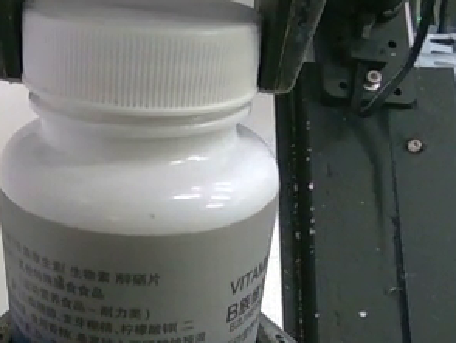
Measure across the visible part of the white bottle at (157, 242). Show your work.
Real span ~ 4.5 cm
Edges: (3, 242), (269, 242)
Apparent span = 269 - 3 = 266 px
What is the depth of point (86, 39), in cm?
8.2
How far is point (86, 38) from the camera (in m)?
0.08
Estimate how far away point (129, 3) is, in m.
0.10
